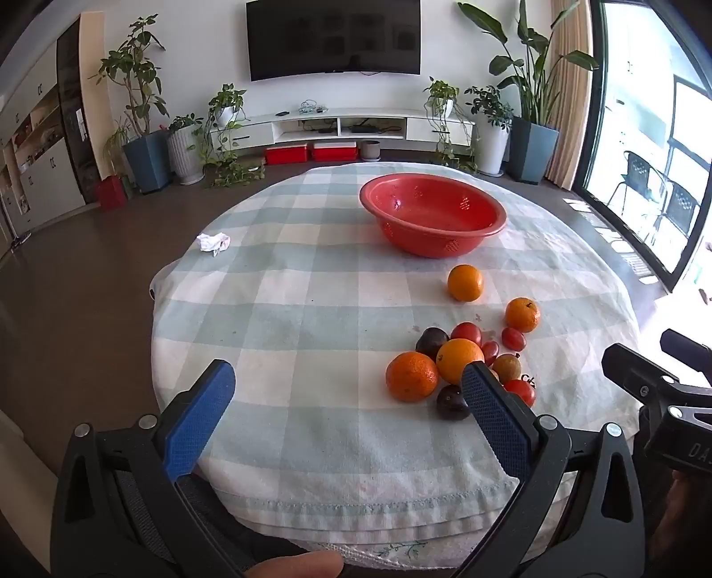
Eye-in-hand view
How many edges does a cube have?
Twelve edges
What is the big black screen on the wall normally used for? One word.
Watching
Camera distance of the red colander bowl @ (433, 214)? Roughly is fine.
Around 41 centimeters.
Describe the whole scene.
A round table with a checked cloth holds a red bowl, a crumpled white tissue and a group of mixed fruit. Two black gripper arms with blue pads reach in from the bottom. Behind the table is a living room with a wall-mounted TV, a low white cabinet, potted plants and a glass door.
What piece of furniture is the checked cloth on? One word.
Table
